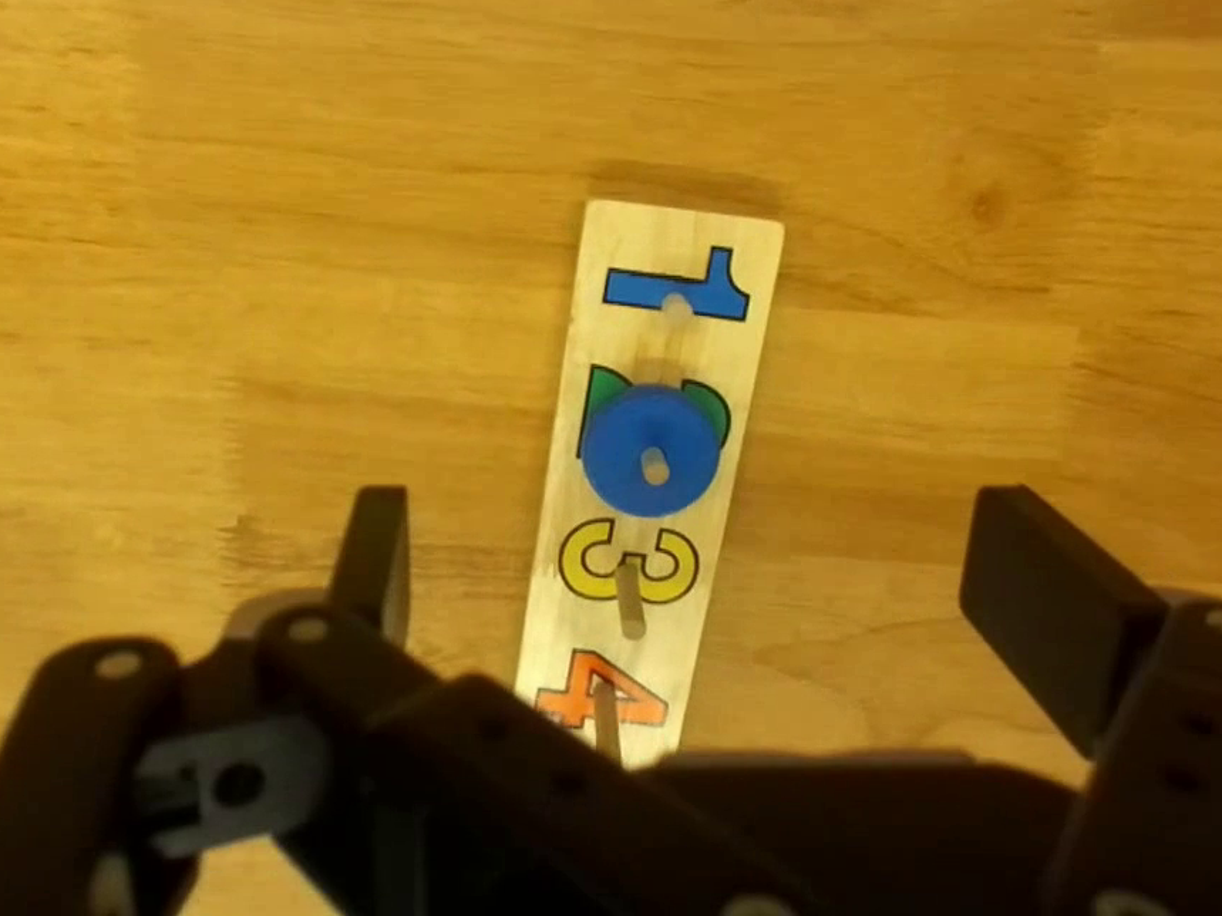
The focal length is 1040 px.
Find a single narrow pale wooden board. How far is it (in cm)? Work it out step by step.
Pixel: (673, 629)
Endpoints: (547, 463), (730, 499)
Span in pixels = √((730 − 547)² + (499 − 463)²) = 187 px
Actual span ≈ 5.4 cm
Distance = focal length × actual span ÷ span in pixels = 1040 × 5.4 ÷ 187 = 30.0 cm
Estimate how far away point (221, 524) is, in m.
0.315
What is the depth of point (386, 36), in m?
0.270
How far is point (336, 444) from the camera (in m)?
0.306
